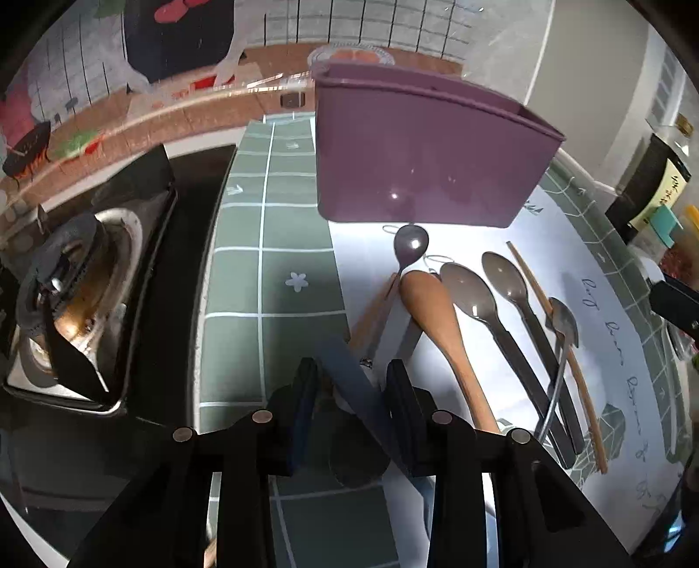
The scene depth at the metal spoon at column 564, row 323 is 0.16 meters.
Measured from the camera, the closer of the spot at pixel column 456, row 144 and the spot at pixel column 213, row 181 is the spot at pixel column 456, row 144.
Relative to the camera, the wooden spoon at column 437, row 315 sits at a depth of 0.15 meters.
The patterned mat at column 284, row 245 lies at roughly 0.17 meters from the camera.
The chopstick at column 542, row 302 has a depth from the camera of 0.17 meters.
The camera is separated from the purple holder at column 420, row 162 by 0.16 meters.
